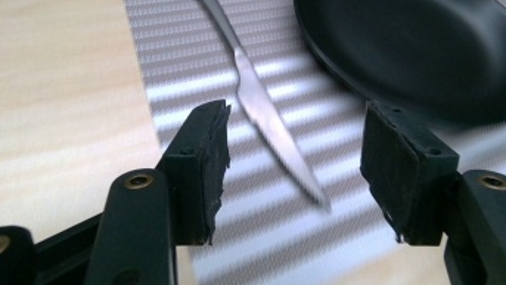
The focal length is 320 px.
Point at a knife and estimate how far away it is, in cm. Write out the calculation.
Location: (255, 101)
Opposite edges: (239, 100), (263, 87)
Size in pixels = √((263 - 239)² + (100 - 87)²) = 27 px
Real size ≈ 2.0 cm
Distance from the camera = focal length × real size / size in pixels = 320 × 2.0 / 27 = 23.7 cm
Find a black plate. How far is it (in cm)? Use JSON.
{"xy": [427, 47], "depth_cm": 27.6}
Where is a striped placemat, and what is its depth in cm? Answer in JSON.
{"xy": [286, 245], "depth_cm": 17.5}
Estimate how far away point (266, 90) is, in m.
0.231
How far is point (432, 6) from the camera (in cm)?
30.8
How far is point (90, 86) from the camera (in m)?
0.210
